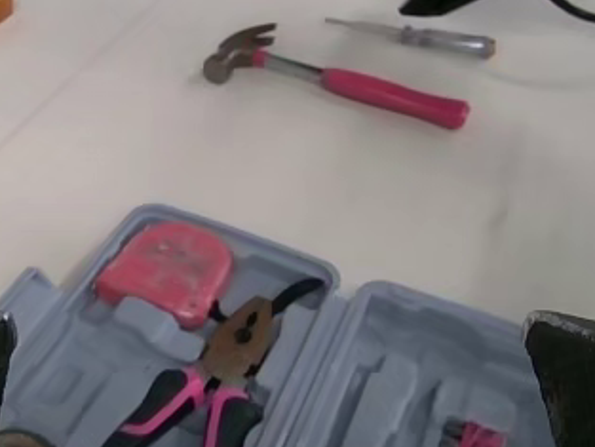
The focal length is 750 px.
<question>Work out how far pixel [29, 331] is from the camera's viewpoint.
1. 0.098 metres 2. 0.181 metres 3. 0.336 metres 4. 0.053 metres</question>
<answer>3.</answer>
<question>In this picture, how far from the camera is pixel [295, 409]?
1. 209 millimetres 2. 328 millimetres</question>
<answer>2.</answer>
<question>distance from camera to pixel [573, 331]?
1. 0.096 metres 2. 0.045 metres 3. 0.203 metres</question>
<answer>1.</answer>
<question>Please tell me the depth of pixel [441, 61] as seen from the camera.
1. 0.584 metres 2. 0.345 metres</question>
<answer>1.</answer>
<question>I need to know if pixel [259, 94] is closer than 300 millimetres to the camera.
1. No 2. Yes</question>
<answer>1.</answer>
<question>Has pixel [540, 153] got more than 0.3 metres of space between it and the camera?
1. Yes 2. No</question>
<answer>1.</answer>
